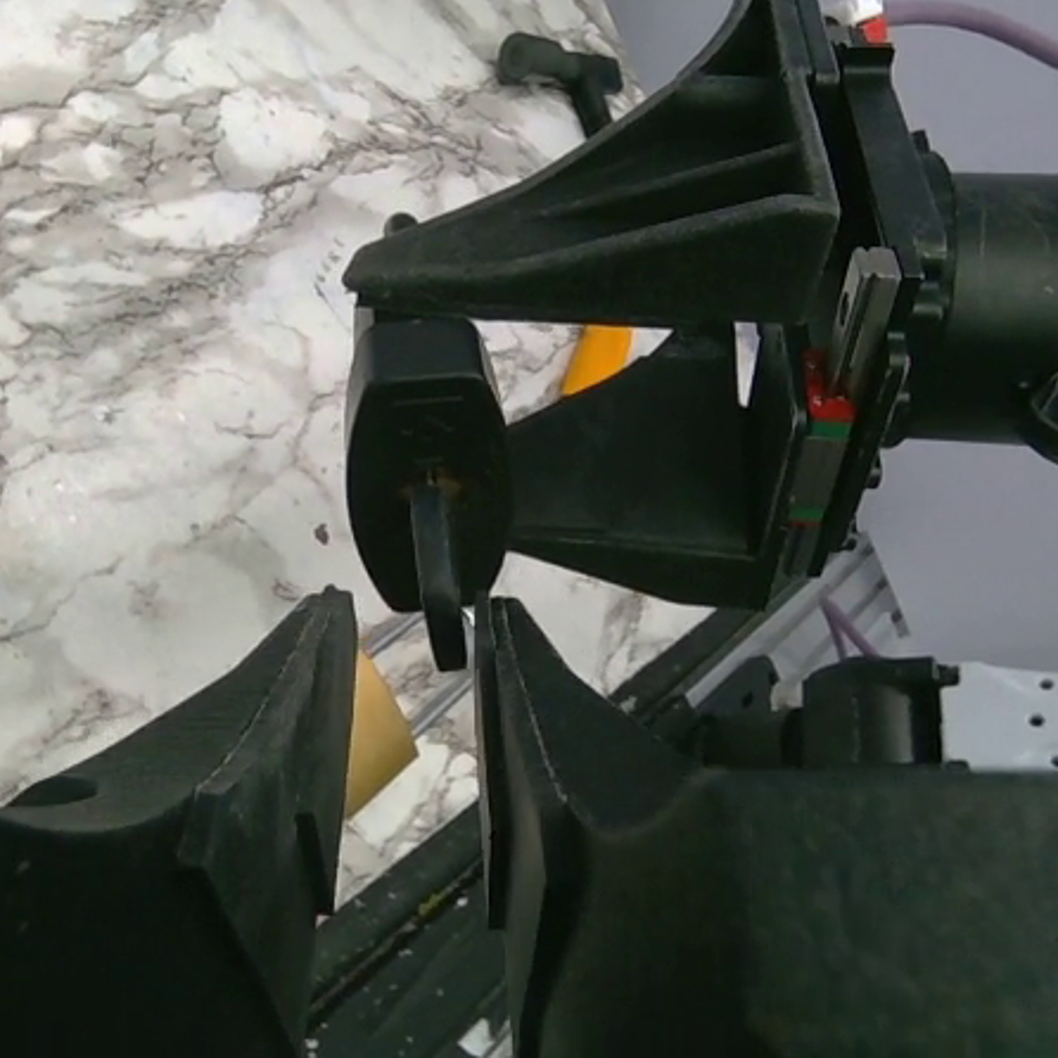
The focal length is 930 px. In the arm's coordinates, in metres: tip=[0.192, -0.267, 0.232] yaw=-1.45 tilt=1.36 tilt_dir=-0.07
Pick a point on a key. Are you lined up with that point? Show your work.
Key: pixel (442, 563)
Where the gripper would land if it went straight down: (414, 618)
Error right in the picture ≈ 0.003 m
Error up in the picture ≈ 0.009 m
Picture right, in the arm's axes = (cos(yaw), sin(yaw)) = (cos(-1.45), sin(-1.45)) = (0.121, -0.993)
Picture up, in the arm's axes = (-sin(yaw), cos(yaw)) = (0.993, 0.121)
Move = error right * picture right + error up * picture up = 0.003 * (0.121, -0.993) + 0.009 * (0.993, 0.121) = (0.009, -0.002) m
Goal = tip + move = (0.192, -0.267) + (0.009, -0.002) = (0.201, -0.269) m
Length of the move = sqrt(0.009^2 + (-0.002)^2) = 0.009 m
Lined up (within 0.02 m)? 0.009 < 0.02, so yes
